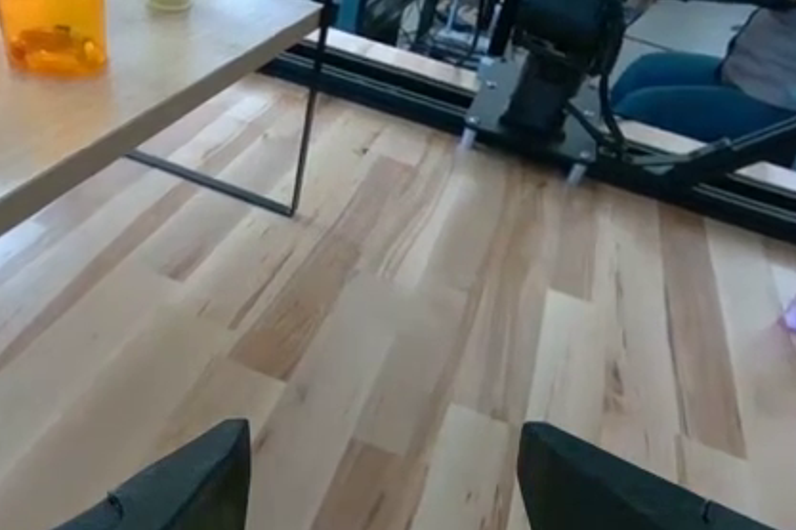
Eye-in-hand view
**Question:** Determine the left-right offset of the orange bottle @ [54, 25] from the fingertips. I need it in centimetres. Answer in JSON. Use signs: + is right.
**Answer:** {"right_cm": -12.2}

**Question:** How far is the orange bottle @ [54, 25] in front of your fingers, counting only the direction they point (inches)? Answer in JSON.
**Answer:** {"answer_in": 6.6}

